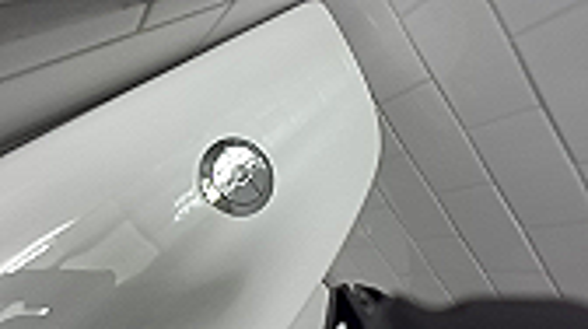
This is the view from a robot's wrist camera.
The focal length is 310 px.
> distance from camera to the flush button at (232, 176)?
22.6 cm.
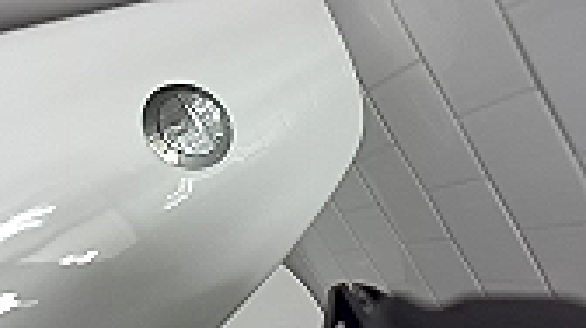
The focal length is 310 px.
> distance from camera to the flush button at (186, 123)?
20.0 cm.
